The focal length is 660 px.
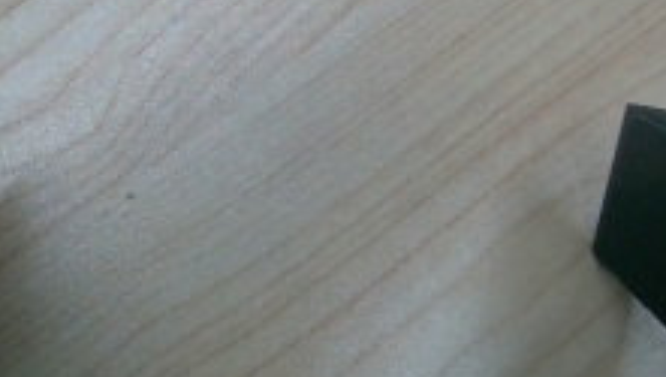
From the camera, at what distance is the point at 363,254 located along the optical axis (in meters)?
0.124

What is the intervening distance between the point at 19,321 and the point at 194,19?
2.69 inches

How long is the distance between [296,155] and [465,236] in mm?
35

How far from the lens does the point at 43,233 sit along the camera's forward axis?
0.116 meters

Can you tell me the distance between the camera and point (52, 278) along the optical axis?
0.376 feet

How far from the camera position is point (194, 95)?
0.128 m

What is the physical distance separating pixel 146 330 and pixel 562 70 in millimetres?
98

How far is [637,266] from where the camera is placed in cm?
9.9

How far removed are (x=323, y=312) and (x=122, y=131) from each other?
0.169 feet

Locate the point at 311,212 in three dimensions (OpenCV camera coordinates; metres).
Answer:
(-0.004, 0.004, 0.126)

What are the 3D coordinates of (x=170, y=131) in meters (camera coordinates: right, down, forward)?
(-0.032, -0.011, 0.126)

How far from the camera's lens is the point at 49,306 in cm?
11.3

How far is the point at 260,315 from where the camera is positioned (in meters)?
0.120

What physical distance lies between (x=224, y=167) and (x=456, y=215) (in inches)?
1.76

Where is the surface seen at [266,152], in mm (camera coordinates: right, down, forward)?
(-13, -7, 128)

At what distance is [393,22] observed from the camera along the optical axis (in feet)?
0.456

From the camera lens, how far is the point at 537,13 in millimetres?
145
